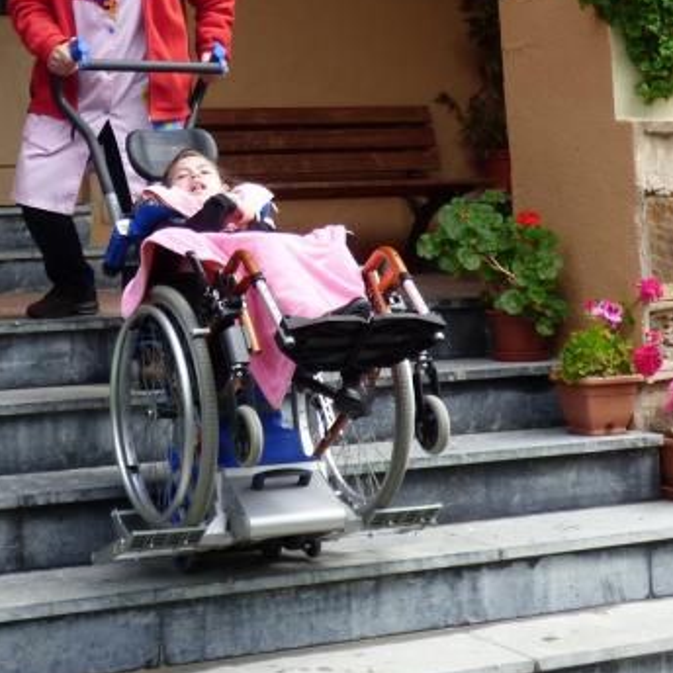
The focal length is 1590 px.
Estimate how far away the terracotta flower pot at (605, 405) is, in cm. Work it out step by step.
Edges: (555, 389), (645, 383)
True span ≈ 25.6 cm
Span in pixels = √((645 − 555)² + (389 − 383)²) = 90 px
Distance = focal length × true span / span in pixels = 1590 × 25.6 / 90 = 452.3 cm
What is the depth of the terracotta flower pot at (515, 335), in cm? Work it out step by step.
Edges: (490, 339), (552, 339)
True span ≈ 18.7 cm
Span in pixels = 552 − 490 = 62 px
Distance = focal length × true span / span in pixels = 1590 × 18.7 / 62 = 479.6 cm
